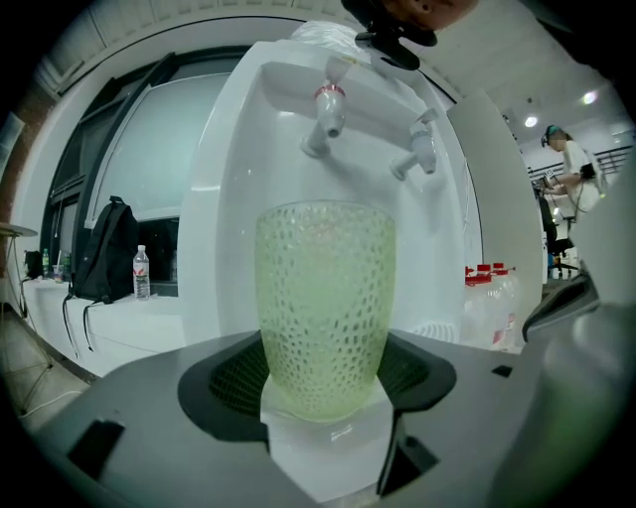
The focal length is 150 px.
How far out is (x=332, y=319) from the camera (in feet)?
0.220

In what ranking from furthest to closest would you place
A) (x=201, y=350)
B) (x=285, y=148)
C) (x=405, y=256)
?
(x=405, y=256) > (x=285, y=148) > (x=201, y=350)

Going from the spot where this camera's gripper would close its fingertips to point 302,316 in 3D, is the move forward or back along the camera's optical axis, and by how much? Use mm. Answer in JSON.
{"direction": "back", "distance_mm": 43}

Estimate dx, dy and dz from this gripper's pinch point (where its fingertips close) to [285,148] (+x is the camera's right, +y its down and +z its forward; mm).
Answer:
(-42, -160, 18)

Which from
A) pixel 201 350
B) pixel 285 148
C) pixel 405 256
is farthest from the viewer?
pixel 405 256

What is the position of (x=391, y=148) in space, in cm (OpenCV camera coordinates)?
(9.2, -14.1, 16.1)

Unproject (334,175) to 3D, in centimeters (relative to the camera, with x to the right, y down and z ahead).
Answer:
(1.4, -8.1, 14.0)

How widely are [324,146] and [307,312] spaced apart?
0.154 meters

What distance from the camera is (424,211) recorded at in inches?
6.79

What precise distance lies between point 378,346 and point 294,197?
13.2 cm

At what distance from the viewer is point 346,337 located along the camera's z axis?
6.9 cm

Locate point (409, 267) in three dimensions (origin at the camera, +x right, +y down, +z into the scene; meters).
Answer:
(0.105, 0.014, 0.161)

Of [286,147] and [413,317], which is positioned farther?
[413,317]

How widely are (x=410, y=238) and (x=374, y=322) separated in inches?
5.19

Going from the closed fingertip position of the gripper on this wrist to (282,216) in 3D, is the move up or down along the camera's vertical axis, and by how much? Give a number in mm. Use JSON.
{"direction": "up", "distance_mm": 71}

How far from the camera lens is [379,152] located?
156 mm

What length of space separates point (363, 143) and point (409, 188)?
0.265 feet

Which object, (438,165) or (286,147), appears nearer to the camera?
(286,147)

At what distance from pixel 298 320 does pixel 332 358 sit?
2.8 centimetres

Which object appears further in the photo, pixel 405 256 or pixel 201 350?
pixel 405 256

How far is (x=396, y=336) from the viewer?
0.272ft

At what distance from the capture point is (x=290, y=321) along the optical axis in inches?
2.71

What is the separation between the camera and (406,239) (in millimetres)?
161

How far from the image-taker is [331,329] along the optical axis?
6.7 centimetres

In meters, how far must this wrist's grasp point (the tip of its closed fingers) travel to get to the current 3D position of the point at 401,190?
0.171

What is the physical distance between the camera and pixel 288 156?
129 millimetres

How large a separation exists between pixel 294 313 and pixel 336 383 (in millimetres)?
51
